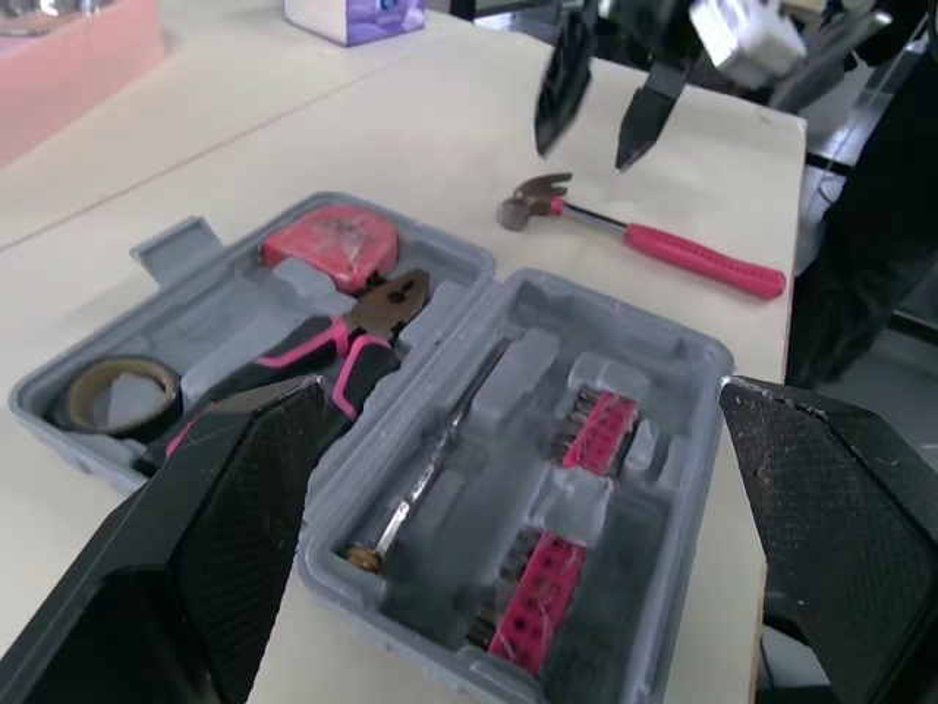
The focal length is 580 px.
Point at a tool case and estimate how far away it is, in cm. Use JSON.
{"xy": [223, 307], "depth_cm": 26.8}
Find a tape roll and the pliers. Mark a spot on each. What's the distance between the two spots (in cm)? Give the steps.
Tape roll: at (69, 414), depth ≈ 21.1 cm
Pliers: at (359, 336), depth ≈ 25.8 cm
Gap in the image plane ≈ 10.4 cm
Depth gap = 25.8 - 21.1 = 4.7 cm
Total distance = √(gap in the image plane² + depth gap²) = √(10.4² + 4.7²) = 11.4 cm
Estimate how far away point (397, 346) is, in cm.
26.5
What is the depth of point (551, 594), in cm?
18.5
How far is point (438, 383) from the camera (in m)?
0.241
